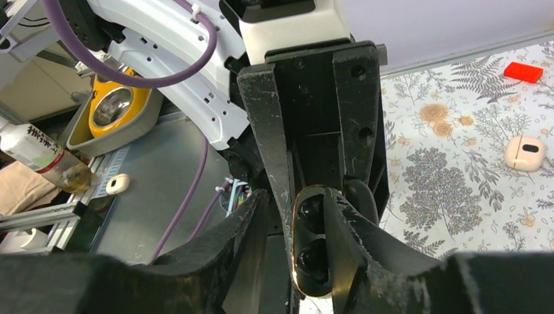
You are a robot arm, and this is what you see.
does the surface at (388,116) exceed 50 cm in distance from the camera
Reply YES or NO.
YES.
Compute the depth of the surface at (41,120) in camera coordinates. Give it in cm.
287.9
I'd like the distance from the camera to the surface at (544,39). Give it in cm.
58.4
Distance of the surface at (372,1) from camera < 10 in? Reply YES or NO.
NO.
